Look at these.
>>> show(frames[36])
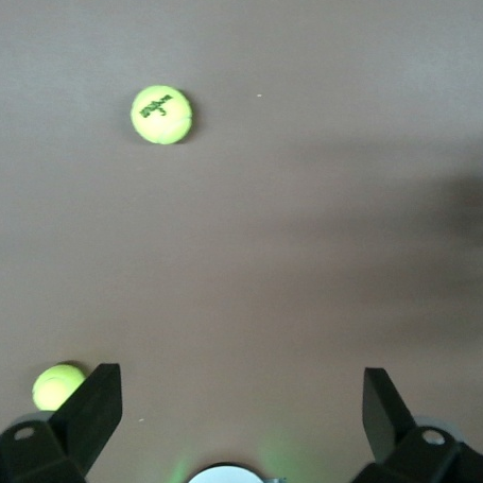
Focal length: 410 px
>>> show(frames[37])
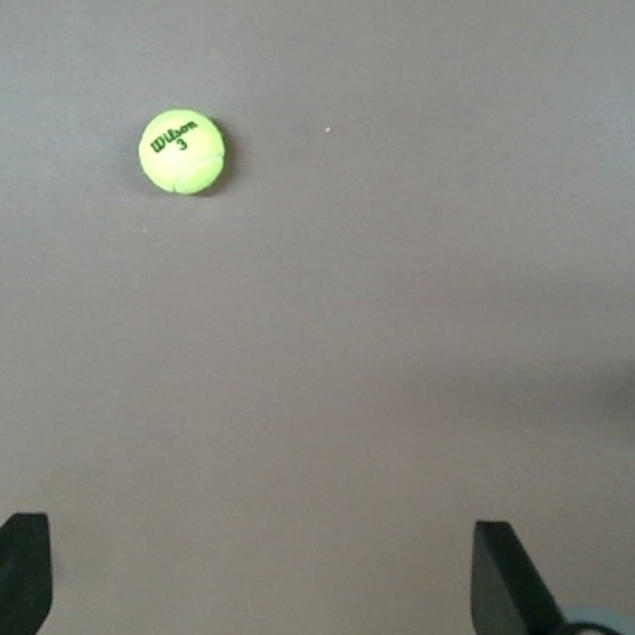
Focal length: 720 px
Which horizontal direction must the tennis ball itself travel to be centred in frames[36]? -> right
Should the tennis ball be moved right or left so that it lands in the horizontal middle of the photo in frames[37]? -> right
